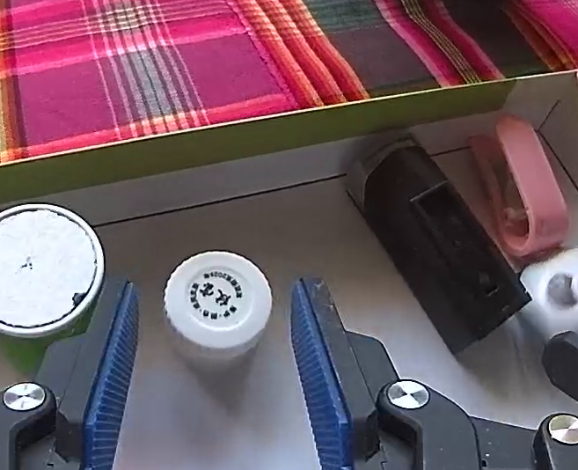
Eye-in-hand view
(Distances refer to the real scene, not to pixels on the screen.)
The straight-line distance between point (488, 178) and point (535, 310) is 51 mm.
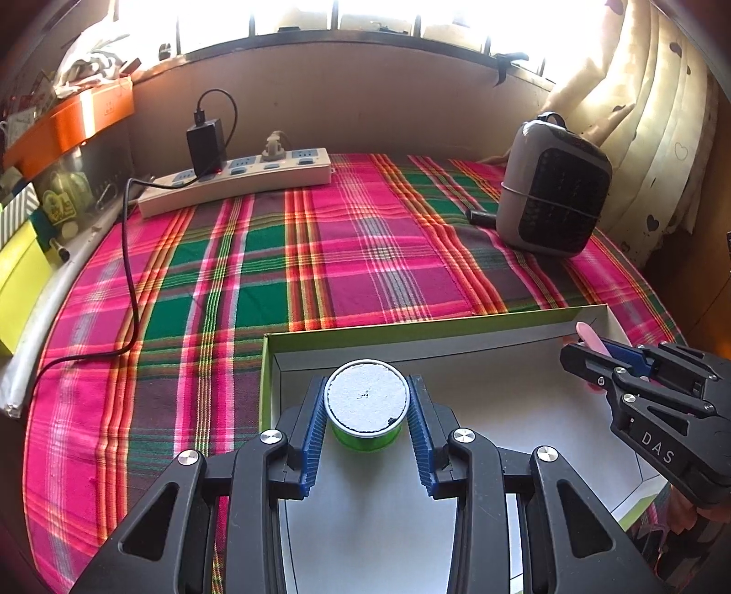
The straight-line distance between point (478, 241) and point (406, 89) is 334 mm.
